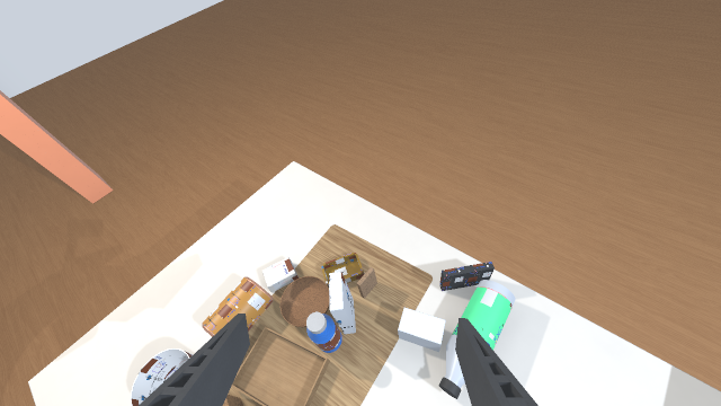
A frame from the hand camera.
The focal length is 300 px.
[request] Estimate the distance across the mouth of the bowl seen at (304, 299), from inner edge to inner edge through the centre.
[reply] 0.095 m
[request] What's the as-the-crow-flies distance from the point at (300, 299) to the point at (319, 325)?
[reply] 0.143 m
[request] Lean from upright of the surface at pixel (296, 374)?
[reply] 90 degrees
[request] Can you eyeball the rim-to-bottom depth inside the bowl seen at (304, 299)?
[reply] 0.021 m
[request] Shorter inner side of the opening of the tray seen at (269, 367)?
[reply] 0.097 m
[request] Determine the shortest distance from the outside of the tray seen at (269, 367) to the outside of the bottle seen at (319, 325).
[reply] 0.008 m
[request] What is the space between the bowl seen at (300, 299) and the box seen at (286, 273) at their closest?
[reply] 0.016 m
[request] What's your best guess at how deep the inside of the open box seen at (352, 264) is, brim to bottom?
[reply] 0.016 m
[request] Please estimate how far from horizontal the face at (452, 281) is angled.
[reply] 89 degrees
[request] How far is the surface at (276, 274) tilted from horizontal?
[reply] 1 degree
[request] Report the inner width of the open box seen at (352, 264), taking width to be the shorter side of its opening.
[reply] 0.043 m
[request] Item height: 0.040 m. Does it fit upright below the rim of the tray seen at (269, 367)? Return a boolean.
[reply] False
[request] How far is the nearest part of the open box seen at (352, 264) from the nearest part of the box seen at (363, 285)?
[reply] 0.024 m
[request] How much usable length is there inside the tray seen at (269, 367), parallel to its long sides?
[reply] 0.130 m
